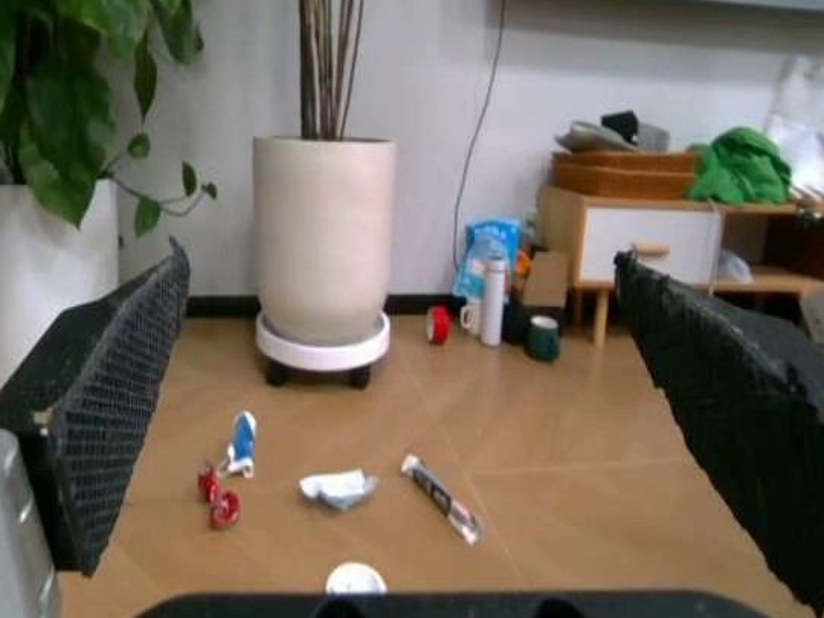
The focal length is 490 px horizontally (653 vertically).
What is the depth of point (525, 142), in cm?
182.7
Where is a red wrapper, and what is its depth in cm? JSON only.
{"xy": [223, 508], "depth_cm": 89.1}
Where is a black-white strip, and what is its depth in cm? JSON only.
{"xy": [441, 498], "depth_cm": 94.2}
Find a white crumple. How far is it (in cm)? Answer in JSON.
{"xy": [334, 489], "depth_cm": 93.4}
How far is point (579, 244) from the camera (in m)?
1.59
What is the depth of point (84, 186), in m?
1.11
